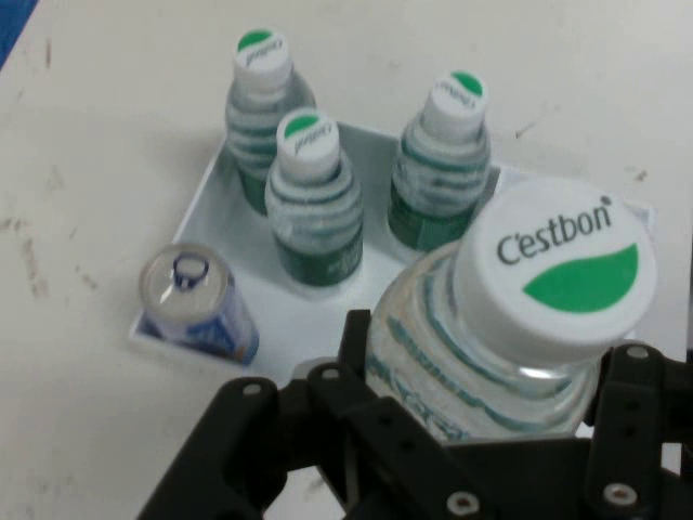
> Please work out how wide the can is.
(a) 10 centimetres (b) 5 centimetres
(b) 5 centimetres
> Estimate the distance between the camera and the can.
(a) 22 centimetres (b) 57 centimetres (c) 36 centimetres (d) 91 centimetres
(c) 36 centimetres
